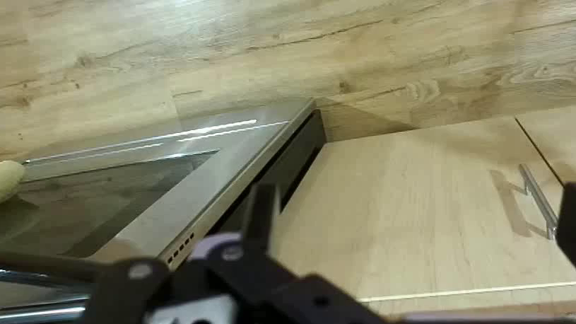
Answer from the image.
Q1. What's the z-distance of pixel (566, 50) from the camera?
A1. 1.024 meters

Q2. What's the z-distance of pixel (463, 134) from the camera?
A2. 1.003 meters

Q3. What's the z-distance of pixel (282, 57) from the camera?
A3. 1.211 meters

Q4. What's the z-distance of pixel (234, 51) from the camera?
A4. 1.242 meters

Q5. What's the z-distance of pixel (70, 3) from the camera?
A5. 1.324 meters

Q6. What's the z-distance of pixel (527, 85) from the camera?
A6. 1.069 meters

